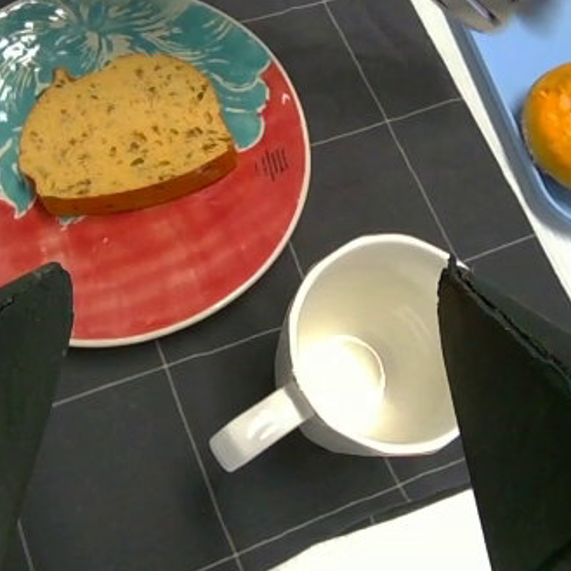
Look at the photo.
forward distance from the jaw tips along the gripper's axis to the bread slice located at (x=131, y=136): 7 inches
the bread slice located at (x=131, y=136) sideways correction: left by 3 inches
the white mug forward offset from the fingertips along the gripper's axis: 3 inches
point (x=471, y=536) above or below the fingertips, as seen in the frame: below
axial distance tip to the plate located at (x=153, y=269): 5 inches
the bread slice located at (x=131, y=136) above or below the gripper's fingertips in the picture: above
